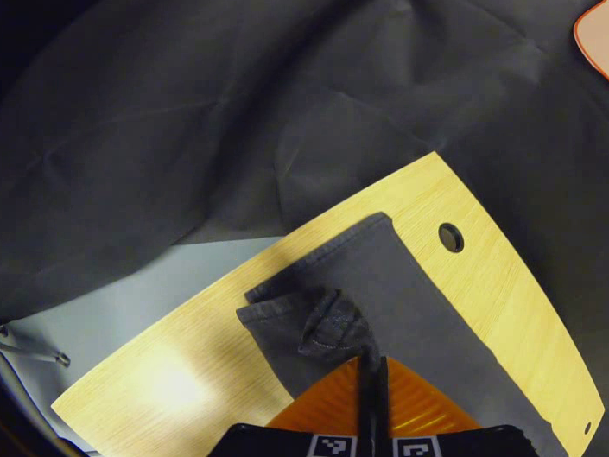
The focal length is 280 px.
Tell which is farther away: the spot at (x=194, y=314) or the spot at (x=301, y=48).

The spot at (x=301, y=48), I'd say.

Does the spot at (x=188, y=377) appear deeper in the image than the wooden table located at (x=513, y=291)?

no

Tell me the distance from the viewpoint to the spot at (x=480, y=115).

About 428 mm from the camera.

Compute the depth of the spot at (x=320, y=229) in camera coordinates.

Depth: 334 mm.

